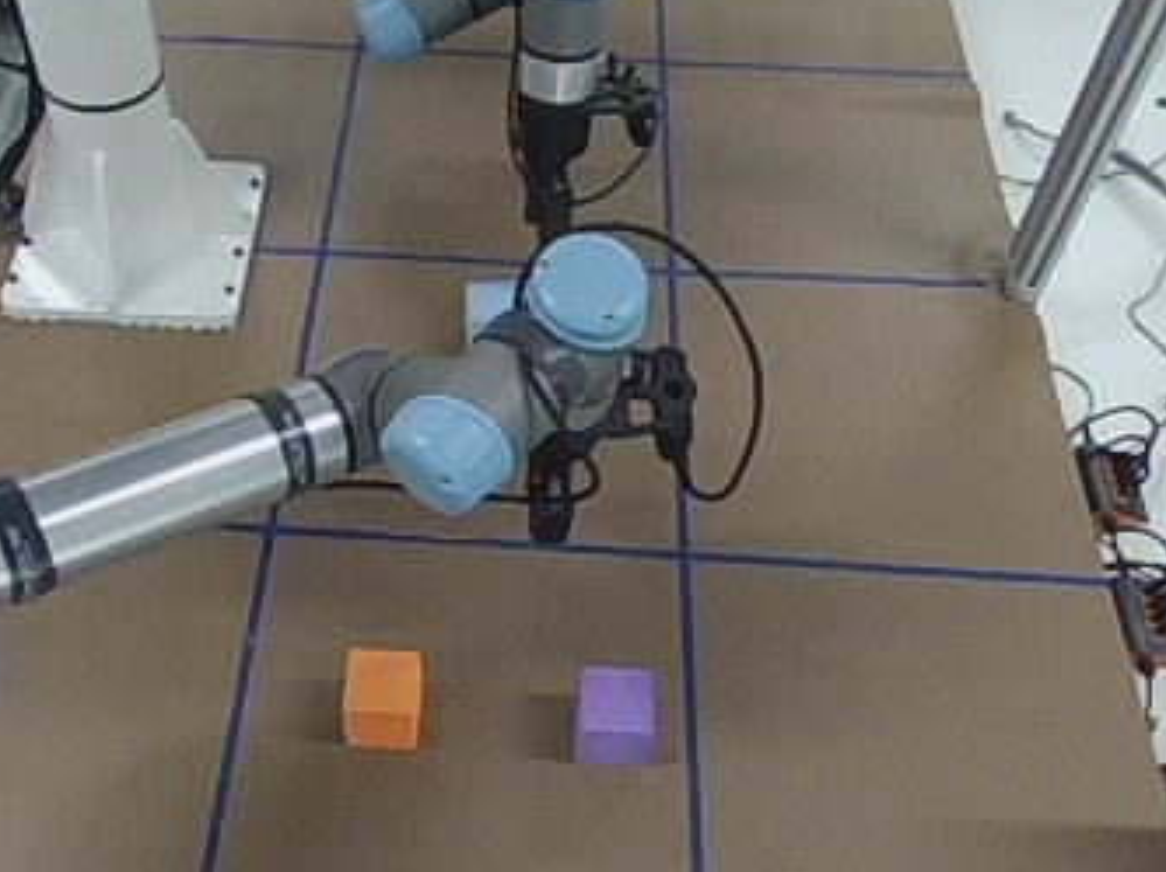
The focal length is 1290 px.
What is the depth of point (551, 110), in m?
1.217
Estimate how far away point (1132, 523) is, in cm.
137.6
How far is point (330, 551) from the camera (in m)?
1.229
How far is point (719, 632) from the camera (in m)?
1.185
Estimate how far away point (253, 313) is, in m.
1.417
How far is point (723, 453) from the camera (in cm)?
131.0
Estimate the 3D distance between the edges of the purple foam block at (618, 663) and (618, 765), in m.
0.086
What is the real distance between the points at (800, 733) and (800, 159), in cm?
79.8
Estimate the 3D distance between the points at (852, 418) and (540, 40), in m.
0.493
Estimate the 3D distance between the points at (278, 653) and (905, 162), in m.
0.999
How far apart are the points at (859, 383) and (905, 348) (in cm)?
7.9
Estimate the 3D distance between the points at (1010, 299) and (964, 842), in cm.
65.9
